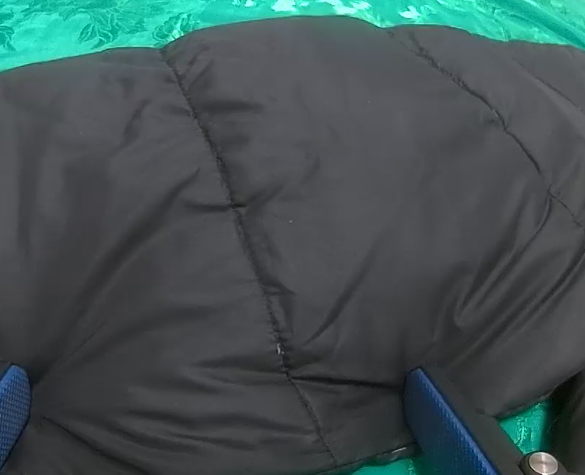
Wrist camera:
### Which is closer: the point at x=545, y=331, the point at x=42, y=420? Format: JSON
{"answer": "point at x=42, y=420"}

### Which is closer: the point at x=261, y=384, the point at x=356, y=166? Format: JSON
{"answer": "point at x=261, y=384"}

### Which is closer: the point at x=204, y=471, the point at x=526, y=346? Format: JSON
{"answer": "point at x=204, y=471"}

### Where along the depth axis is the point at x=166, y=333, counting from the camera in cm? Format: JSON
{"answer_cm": 9.2}

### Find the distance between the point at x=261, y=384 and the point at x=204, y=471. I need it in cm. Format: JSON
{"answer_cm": 2.2}

